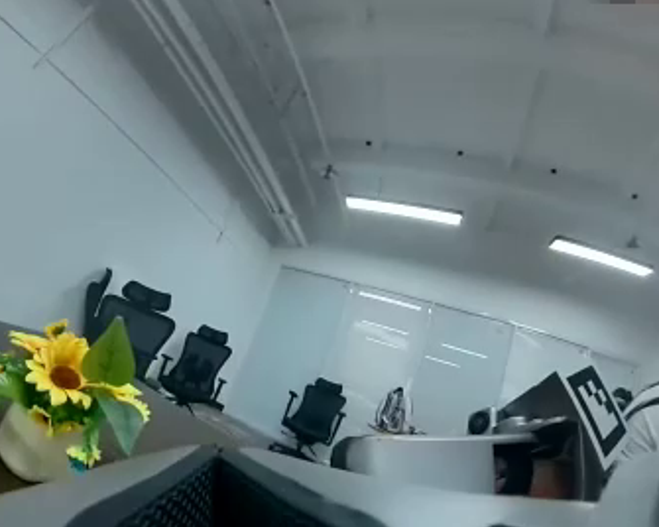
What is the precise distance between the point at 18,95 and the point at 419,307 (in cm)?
425.1

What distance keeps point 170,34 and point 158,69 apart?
491 mm

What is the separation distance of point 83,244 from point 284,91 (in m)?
2.54

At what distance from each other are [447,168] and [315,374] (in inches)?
109.57

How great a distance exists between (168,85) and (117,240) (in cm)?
136.8

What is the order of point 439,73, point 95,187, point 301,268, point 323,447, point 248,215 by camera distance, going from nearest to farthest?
point 95,187 < point 439,73 < point 323,447 < point 248,215 < point 301,268

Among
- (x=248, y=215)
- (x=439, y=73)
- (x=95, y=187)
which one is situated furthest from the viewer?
(x=248, y=215)

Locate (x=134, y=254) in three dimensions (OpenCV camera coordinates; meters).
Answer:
(-1.489, -0.098, 1.966)

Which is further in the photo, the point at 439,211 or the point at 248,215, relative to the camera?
the point at 248,215

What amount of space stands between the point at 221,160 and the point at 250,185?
2.144ft

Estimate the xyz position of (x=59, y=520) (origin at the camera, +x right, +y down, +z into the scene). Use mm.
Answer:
(-63, 68, 38)

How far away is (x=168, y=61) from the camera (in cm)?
194.9

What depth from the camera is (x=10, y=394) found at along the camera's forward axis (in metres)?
0.15

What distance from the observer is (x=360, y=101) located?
3032 mm

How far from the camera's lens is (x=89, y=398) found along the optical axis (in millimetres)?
191

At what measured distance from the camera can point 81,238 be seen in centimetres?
149.9

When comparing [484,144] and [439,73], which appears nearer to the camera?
[439,73]

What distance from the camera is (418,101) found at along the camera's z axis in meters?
2.89

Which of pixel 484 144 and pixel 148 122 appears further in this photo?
pixel 484 144

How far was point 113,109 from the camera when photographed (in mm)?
1572

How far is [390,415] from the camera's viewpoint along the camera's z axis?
2.53 metres

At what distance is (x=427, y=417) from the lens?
328.3cm

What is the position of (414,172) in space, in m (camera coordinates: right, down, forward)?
(0.947, -0.992, 3.368)
